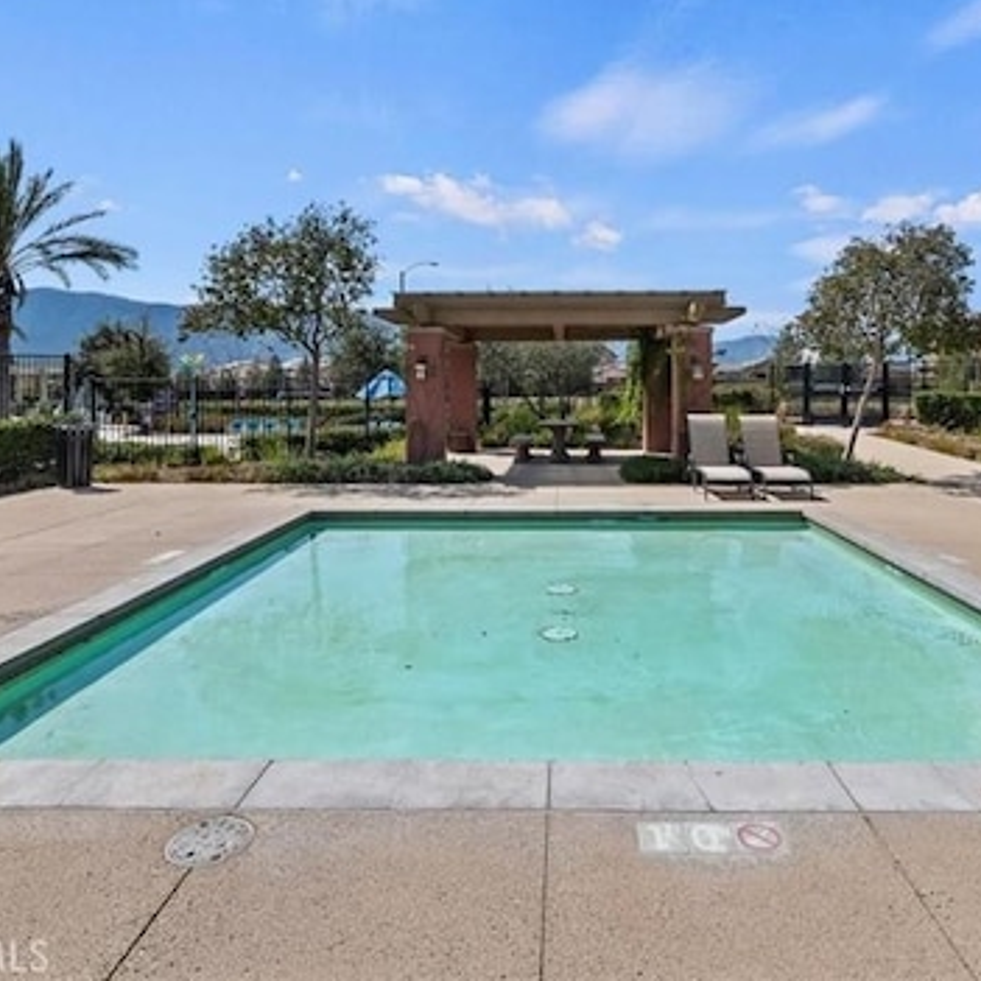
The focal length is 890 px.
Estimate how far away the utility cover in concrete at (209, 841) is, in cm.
303.1
